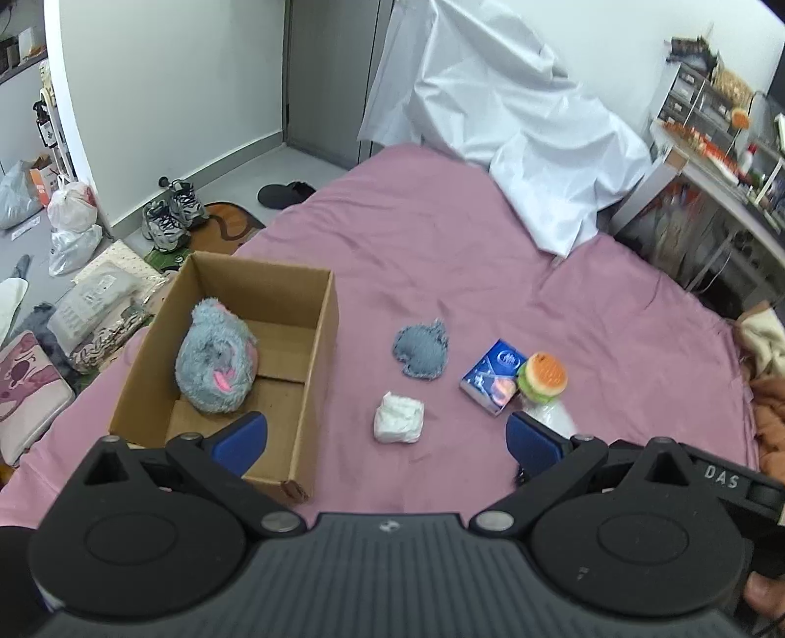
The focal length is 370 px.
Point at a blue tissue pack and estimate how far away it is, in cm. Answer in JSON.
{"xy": [491, 382], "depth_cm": 36.4}
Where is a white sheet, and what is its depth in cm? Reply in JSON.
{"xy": [467, 83], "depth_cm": 65.7}
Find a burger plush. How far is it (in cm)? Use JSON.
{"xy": [543, 375], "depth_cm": 33.9}
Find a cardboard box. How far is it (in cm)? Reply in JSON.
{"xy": [287, 306], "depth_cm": 37.6}
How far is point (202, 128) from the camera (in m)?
1.150
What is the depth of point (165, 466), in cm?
7.6
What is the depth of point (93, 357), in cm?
74.5
